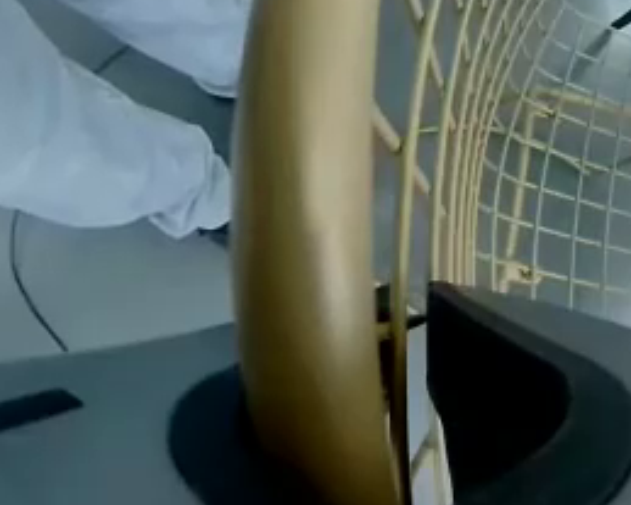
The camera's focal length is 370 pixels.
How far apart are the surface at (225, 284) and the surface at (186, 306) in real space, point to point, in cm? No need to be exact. ~11 cm
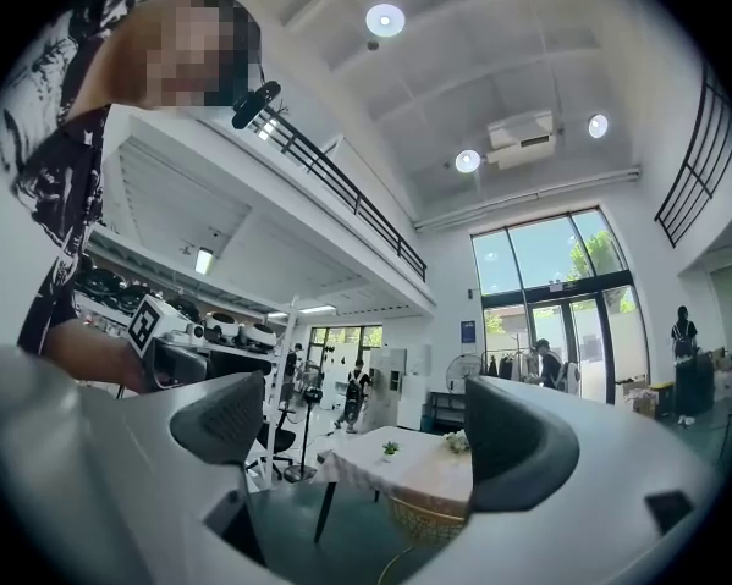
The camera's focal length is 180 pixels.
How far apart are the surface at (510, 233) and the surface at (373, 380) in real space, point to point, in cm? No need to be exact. ~415 cm
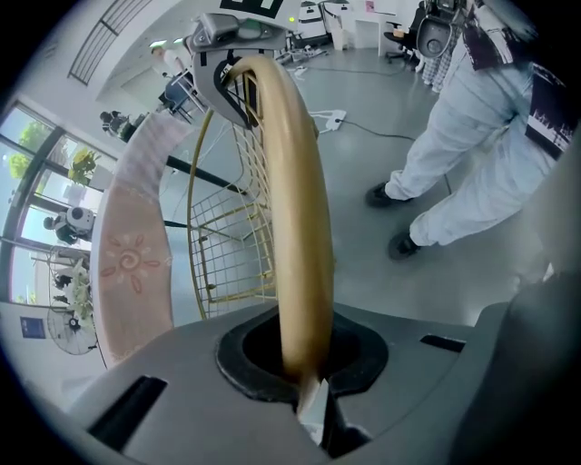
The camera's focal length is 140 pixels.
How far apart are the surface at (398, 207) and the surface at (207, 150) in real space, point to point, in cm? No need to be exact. ~197 cm
